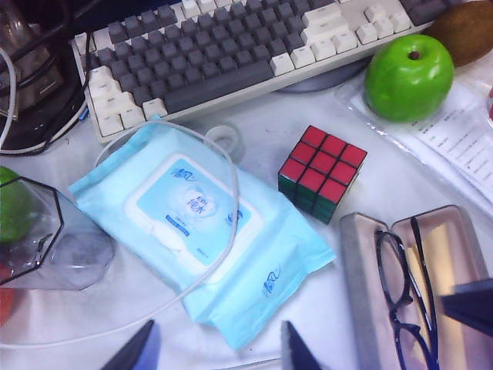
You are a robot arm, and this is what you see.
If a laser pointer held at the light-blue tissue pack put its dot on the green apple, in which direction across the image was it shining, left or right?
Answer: right
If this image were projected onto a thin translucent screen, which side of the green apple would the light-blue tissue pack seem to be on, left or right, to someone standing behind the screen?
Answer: right
